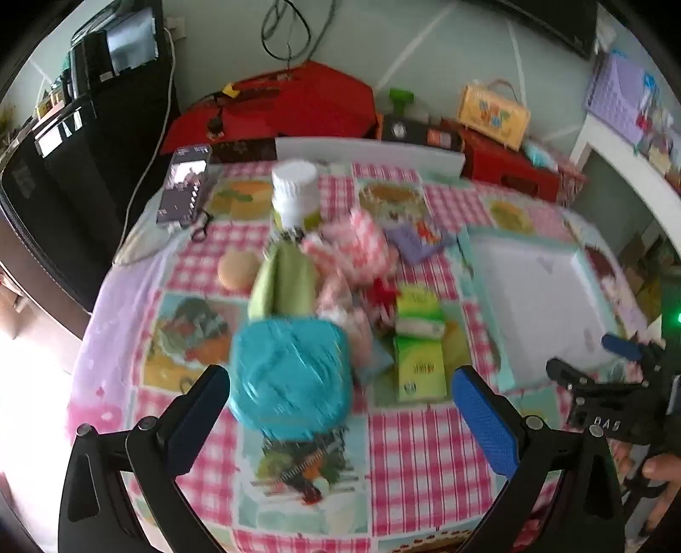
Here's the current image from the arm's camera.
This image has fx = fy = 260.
The distance from the camera to the green cloth at pixel (283, 281) is 24.1cm.
In this photo, of the purple packet at pixel (415, 240) and the teal packet at pixel (292, 377), the one closer to the camera is the teal packet.
